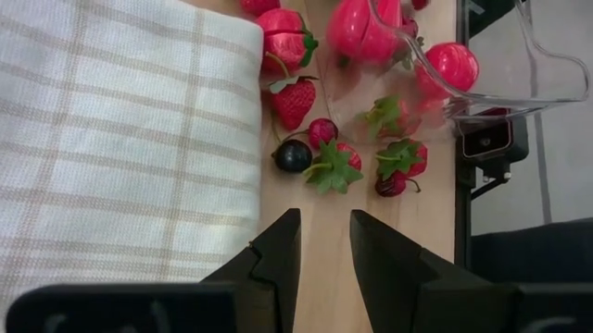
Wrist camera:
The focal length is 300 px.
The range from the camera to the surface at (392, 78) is 0.280 m.
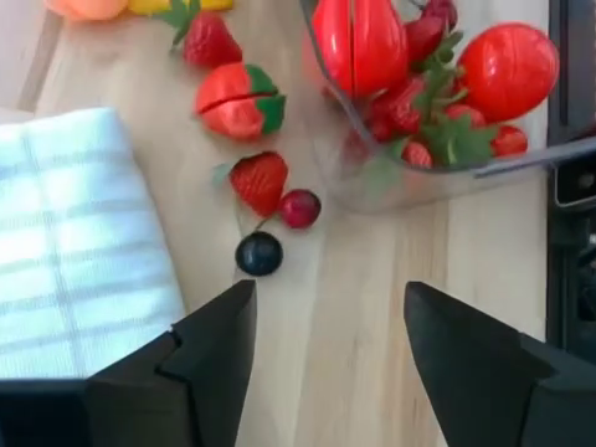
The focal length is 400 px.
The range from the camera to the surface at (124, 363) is 0.063 m.
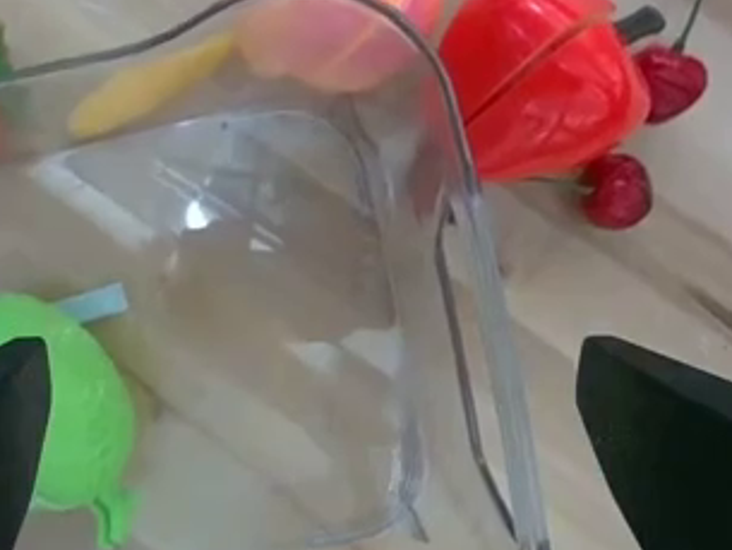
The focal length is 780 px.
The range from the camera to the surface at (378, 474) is 0.267 m.
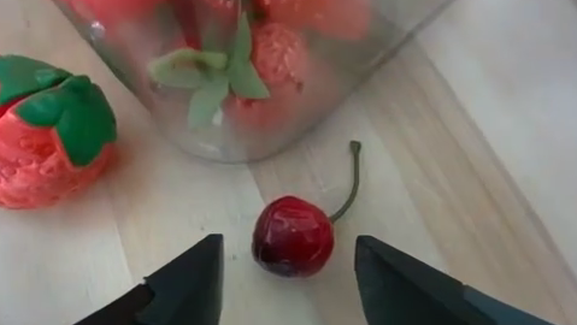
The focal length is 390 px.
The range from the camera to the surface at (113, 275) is 0.114 m.
